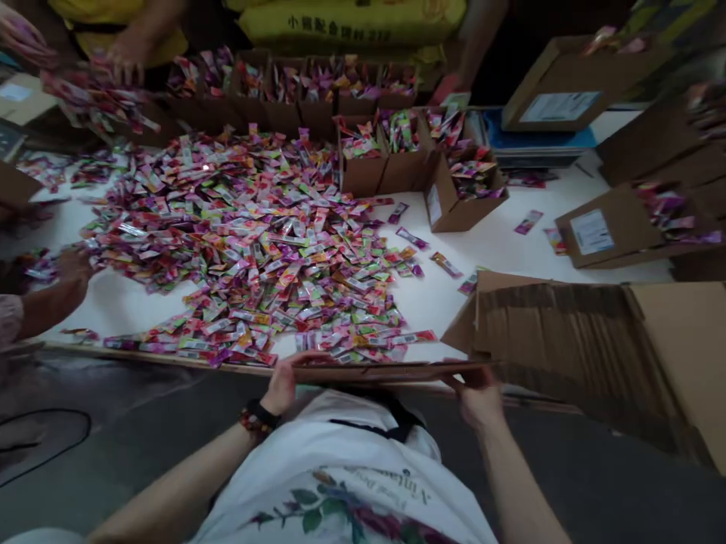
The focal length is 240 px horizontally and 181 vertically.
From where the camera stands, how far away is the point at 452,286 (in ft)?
2.251

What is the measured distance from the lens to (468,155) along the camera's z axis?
629 millimetres

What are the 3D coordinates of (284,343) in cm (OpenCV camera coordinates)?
(-20.6, 24.8, 59.1)

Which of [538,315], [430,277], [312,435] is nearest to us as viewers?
[312,435]

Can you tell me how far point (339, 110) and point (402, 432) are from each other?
38.91 inches

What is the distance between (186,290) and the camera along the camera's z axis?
2.028ft

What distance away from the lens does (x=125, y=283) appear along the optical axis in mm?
609

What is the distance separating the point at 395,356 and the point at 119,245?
2.695ft

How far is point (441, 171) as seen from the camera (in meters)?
0.621

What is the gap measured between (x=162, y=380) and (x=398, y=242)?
95.2cm

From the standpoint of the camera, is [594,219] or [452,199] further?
[594,219]

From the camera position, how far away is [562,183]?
2.797 ft

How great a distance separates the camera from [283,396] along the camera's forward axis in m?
0.315

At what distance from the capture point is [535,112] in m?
0.682

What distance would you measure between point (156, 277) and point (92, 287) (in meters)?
0.238

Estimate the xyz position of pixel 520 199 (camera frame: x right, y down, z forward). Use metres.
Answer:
(0.468, -0.295, 0.815)

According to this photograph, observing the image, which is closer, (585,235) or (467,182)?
(467,182)

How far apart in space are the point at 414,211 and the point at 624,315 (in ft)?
1.767

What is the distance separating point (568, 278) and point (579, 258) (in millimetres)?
77

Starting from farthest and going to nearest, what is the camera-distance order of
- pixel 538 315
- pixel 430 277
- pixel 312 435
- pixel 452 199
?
1. pixel 430 277
2. pixel 452 199
3. pixel 538 315
4. pixel 312 435

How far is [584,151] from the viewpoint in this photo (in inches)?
30.48

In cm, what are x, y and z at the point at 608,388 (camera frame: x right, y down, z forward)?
(30.9, 19.9, 36.5)
